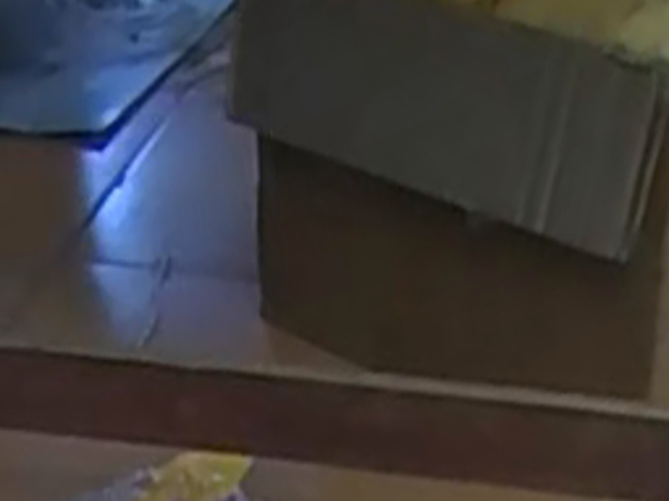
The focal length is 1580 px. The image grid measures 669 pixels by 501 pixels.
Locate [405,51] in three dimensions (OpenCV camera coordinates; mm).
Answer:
(41, -116, 924)

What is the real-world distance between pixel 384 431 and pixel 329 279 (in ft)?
1.368

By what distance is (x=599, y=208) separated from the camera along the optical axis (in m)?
0.849

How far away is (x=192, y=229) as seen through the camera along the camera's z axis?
1.165 metres

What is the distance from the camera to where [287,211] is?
1.023 m

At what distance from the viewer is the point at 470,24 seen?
90.1 centimetres

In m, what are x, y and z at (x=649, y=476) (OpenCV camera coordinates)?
(0.124, 0.090, 0.635)

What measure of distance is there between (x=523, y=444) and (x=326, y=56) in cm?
37.3

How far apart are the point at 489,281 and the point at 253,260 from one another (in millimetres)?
239

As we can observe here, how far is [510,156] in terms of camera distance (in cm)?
90.5

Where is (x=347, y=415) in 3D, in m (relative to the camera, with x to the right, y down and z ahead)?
(0.005, 0.066, 0.629)

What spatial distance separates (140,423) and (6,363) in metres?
0.060

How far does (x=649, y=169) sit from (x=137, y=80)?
922 mm

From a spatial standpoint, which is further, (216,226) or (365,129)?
(216,226)

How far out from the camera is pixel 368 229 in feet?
3.269

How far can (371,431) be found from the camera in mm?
635

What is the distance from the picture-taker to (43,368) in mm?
616

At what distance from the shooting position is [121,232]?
1284mm

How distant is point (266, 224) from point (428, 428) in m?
0.413
